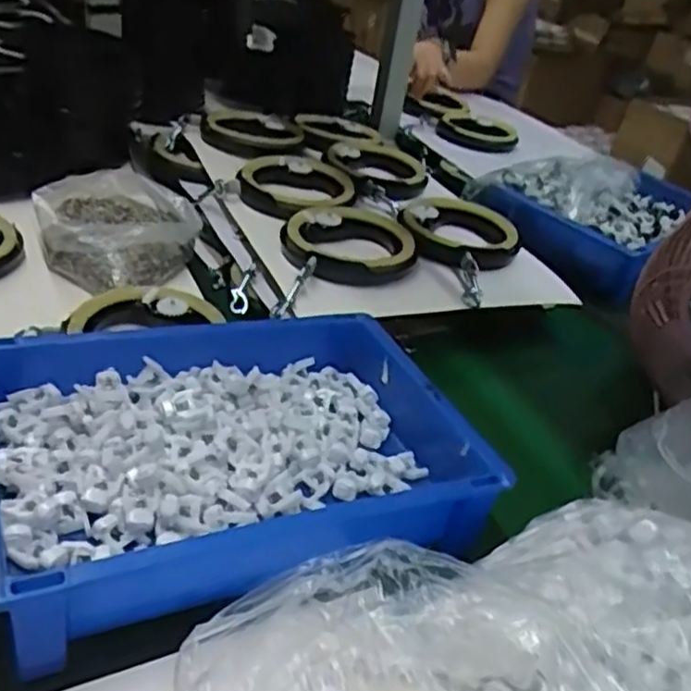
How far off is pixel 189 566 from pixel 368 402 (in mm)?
225

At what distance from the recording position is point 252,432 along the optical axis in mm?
486

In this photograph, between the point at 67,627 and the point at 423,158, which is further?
the point at 423,158

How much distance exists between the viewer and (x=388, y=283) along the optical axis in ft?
2.222

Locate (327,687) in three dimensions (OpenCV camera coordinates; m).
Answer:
(-0.009, 0.169, 0.357)

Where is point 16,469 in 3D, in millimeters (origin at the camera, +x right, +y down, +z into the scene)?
(-193, 73, 425)

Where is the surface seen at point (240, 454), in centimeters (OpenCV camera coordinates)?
(-6.8, 7.0, 46.5)

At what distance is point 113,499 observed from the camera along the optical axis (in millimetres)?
426

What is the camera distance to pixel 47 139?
2.737 feet

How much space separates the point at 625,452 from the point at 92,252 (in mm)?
475

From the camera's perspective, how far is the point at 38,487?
1.382ft

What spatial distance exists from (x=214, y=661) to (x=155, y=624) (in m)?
0.048

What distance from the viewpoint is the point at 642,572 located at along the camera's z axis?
1.210ft

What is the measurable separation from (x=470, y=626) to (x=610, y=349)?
54.9 cm

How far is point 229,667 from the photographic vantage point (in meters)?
0.357

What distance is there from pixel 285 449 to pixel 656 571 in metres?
0.236

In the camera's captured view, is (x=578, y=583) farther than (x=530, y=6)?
No

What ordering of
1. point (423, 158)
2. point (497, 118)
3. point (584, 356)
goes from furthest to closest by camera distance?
point (497, 118)
point (423, 158)
point (584, 356)

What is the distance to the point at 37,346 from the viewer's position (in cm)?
47.1

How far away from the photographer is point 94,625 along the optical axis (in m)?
0.373

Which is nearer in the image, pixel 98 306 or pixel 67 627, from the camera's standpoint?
pixel 67 627

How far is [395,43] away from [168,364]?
29.43 inches

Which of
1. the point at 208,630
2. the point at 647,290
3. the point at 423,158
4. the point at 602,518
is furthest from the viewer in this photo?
the point at 423,158
